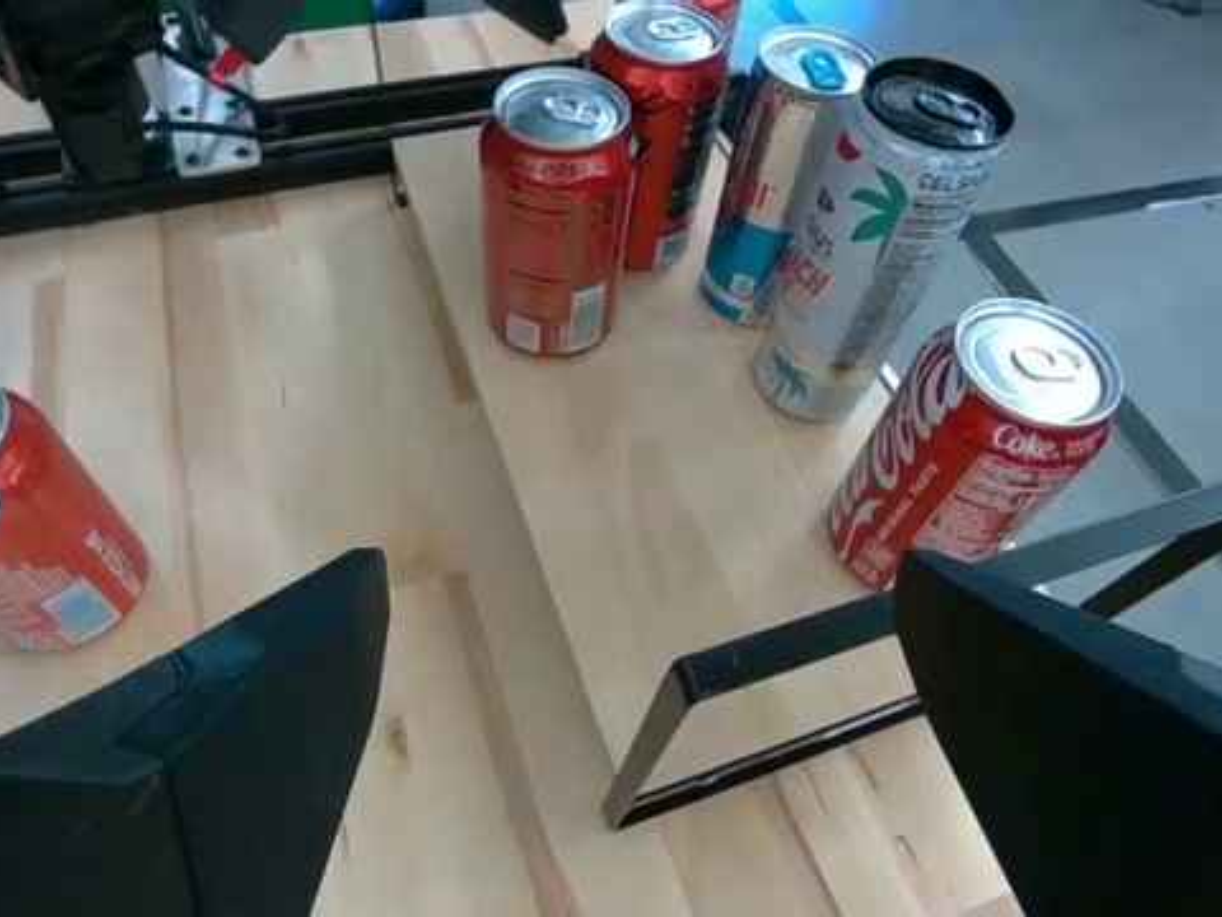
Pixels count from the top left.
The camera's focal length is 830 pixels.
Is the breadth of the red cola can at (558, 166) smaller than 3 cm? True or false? False.
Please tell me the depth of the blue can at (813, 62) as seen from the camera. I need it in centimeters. 33.6 cm.
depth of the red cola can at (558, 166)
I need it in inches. 12.6 in.
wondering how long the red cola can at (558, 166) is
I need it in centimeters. 12.7 cm.
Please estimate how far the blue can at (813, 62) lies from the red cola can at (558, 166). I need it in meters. 0.115 m.
